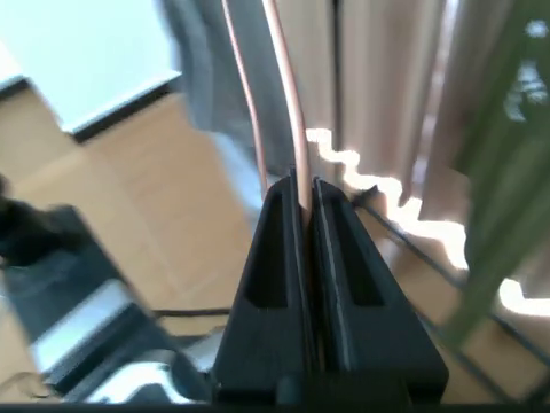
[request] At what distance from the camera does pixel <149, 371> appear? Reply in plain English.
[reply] Pixel <149, 371> sits 18 inches from the camera.
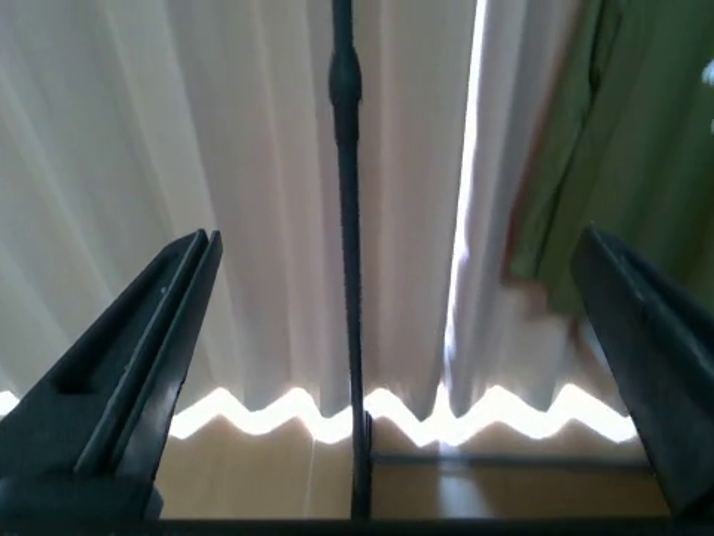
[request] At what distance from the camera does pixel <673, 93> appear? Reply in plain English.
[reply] Pixel <673, 93> sits 21 inches from the camera.
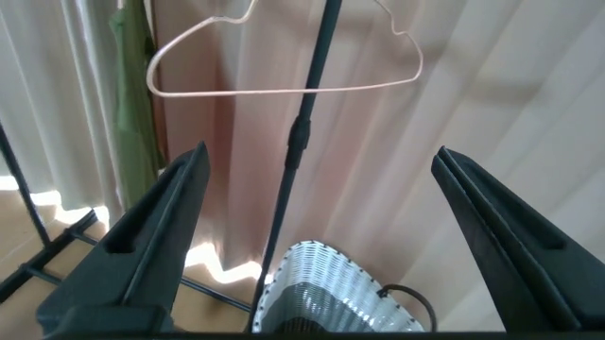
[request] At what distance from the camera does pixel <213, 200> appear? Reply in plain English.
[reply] Pixel <213, 200> sits 39 inches from the camera.
